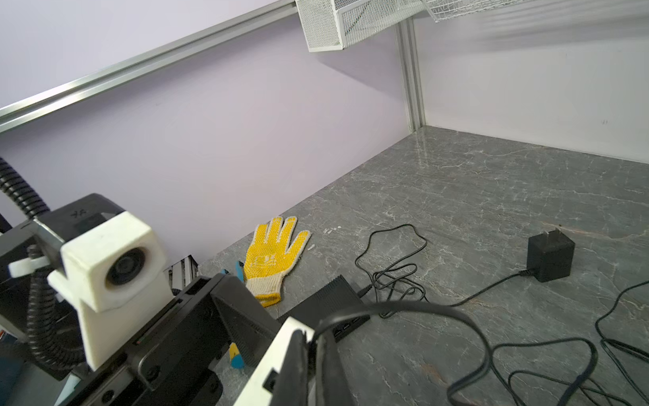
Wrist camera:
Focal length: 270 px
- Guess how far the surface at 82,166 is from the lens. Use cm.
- 48.0 cm
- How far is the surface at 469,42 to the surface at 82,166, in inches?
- 32.7 in
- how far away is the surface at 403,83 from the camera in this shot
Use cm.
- 76.1 cm
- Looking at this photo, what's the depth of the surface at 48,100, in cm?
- 41.6 cm
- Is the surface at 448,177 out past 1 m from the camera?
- no
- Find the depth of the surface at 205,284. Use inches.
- 7.2 in
